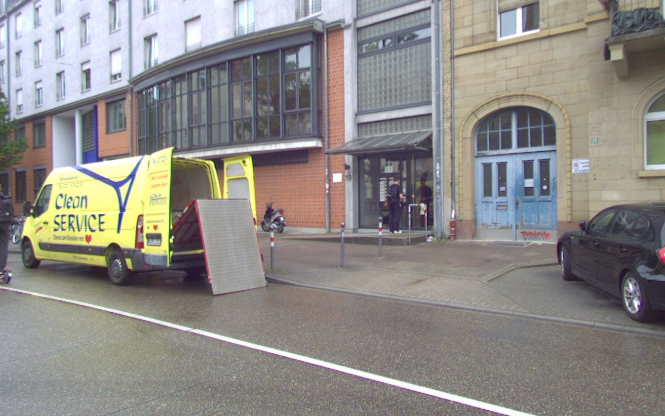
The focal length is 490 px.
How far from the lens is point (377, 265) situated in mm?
10915

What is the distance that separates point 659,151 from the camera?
37.9 ft

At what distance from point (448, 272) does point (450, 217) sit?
5123mm

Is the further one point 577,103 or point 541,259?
point 577,103

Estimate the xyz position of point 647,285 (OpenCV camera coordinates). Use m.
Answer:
(3.78, 0.90, 6.00)

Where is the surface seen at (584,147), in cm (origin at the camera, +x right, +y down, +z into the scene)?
(631, -146, 1242)

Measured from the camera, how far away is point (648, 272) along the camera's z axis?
6.08 metres

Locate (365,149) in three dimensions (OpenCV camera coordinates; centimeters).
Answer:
(102, -177, 1548)

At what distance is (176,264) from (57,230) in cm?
363

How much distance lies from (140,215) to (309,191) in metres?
9.74

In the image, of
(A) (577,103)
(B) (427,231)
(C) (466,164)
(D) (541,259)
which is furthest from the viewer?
(B) (427,231)

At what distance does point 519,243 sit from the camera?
13260 mm

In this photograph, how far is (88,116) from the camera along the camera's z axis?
104 ft

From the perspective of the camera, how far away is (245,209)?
30.7 feet

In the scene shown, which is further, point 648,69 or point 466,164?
point 466,164

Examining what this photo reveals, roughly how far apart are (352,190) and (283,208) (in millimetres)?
3376

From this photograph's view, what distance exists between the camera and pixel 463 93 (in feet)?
47.2

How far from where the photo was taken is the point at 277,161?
1924 centimetres

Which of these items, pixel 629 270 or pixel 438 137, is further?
pixel 438 137

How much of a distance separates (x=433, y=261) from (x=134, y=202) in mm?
6431

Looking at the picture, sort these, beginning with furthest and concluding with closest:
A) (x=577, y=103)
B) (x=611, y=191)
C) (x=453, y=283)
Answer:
1. (x=577, y=103)
2. (x=611, y=191)
3. (x=453, y=283)

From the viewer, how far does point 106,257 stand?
9805 mm

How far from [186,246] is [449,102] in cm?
892
